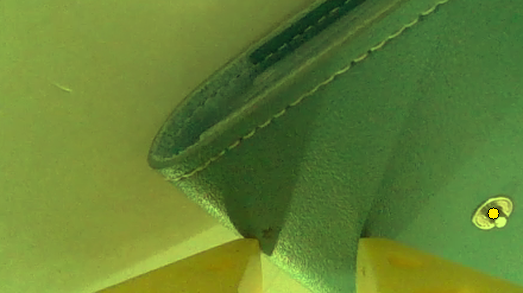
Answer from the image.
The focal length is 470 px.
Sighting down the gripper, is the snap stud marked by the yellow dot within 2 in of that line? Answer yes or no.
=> yes
